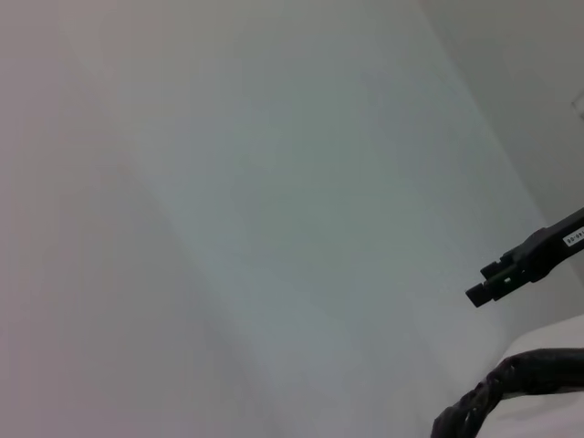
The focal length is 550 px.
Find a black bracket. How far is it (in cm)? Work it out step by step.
Position in the image: (528, 265)
Opposite edges: (520, 244), (543, 278)
Size in pixels = √((543 - 520)² + (278 - 244)²) = 41 px
Actual size ≈ 2.4 cm
Depth = focal length · actual size / size in pixels = 550 · 2.4 / 41 = 32.2 cm
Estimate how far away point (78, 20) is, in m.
0.452
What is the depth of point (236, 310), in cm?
44.0
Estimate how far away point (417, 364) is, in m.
0.525
